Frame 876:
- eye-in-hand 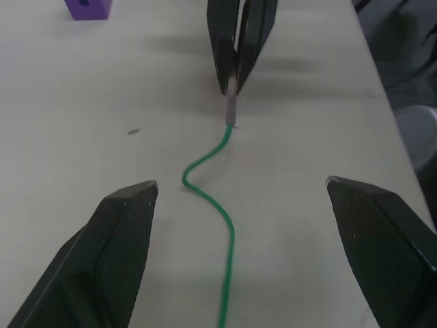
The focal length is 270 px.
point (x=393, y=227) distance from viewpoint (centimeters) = 6.4
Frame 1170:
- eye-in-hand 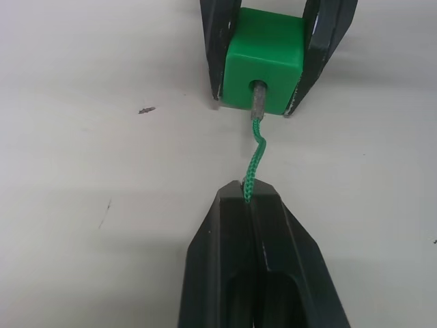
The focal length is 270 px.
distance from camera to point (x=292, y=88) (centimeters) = 10.1
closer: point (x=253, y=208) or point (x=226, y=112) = point (x=253, y=208)
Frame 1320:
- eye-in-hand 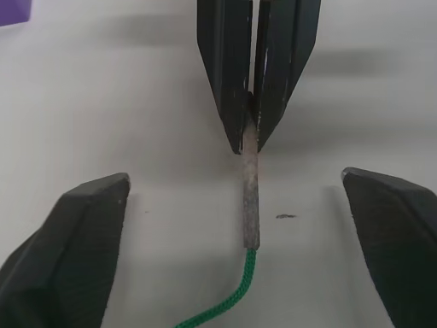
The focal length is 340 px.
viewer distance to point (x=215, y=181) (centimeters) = 11.2
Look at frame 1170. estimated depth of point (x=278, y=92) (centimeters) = 10.3
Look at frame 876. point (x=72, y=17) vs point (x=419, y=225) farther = point (x=72, y=17)
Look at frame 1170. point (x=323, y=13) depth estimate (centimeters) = 9.3
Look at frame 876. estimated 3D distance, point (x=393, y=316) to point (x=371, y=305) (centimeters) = 0.9
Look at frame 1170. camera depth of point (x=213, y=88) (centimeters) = 11.1
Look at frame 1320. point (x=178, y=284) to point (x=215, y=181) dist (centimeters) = 3.4
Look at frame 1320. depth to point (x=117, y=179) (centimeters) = 9.3
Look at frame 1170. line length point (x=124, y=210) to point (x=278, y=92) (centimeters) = 7.3
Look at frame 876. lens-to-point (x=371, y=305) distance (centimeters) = 7.4
